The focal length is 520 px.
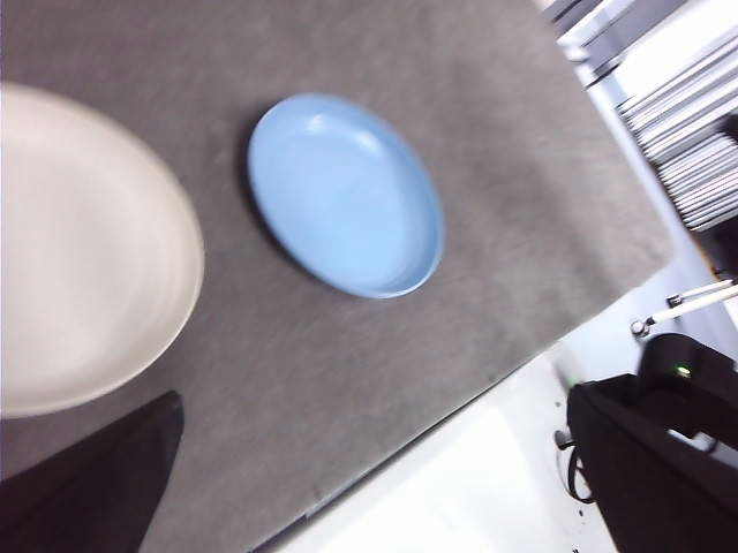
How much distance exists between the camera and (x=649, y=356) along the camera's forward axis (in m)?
0.495

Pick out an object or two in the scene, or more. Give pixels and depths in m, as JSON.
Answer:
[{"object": "white plate", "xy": [80, 255], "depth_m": 0.328}, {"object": "green light", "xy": [684, 372], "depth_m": 0.468}]

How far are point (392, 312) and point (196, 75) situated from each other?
0.261 m

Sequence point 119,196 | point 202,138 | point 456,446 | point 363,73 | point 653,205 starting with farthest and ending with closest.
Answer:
point 653,205 → point 363,73 → point 456,446 → point 202,138 → point 119,196

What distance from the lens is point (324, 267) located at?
429 mm

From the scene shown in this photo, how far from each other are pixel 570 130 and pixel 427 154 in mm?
373

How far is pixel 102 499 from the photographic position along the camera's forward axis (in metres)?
0.092

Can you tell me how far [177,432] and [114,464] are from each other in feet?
0.085

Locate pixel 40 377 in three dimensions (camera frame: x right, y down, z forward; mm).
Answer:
(-186, 55, 290)

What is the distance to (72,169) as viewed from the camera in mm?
342

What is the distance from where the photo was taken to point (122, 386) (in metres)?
0.317

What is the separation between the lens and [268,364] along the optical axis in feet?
1.239

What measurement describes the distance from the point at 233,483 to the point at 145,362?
0.096 m

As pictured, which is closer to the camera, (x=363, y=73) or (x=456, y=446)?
(x=456, y=446)

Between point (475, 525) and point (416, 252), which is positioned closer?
point (475, 525)

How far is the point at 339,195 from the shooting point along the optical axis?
47.6 cm

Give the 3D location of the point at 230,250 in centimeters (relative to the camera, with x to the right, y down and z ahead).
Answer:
(-11.1, -2.0, 39.3)

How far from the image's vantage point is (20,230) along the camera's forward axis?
1.029 feet
